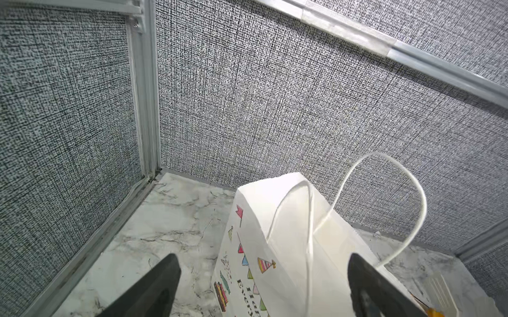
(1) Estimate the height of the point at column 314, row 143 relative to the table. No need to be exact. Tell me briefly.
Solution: Its height is 22 cm.
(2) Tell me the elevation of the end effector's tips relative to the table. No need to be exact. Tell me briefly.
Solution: The tips are 32 cm up.
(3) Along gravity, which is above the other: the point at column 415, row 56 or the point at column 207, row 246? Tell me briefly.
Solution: It's the point at column 415, row 56.
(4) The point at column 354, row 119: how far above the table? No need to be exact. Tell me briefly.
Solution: Its height is 31 cm.
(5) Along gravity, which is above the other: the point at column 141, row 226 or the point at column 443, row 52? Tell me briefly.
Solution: It's the point at column 443, row 52.
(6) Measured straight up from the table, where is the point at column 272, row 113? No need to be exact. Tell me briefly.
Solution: Its height is 25 cm.
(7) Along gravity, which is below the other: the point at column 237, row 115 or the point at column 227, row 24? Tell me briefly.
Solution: The point at column 237, row 115 is lower.
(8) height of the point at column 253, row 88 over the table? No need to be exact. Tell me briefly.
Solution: It's 30 cm up.
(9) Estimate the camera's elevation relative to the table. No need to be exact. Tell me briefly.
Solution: The camera is at 42 cm.
